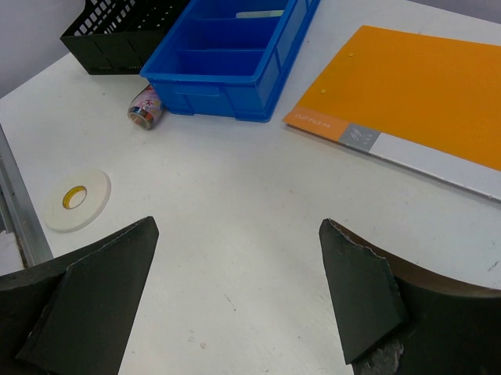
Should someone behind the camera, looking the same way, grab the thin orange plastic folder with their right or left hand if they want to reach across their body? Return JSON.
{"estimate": "left"}

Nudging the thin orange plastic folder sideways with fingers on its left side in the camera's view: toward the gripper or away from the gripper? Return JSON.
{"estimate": "away from the gripper"}

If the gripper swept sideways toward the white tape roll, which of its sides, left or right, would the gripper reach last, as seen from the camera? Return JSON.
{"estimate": "left"}

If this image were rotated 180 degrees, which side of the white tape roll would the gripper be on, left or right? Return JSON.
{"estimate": "left"}

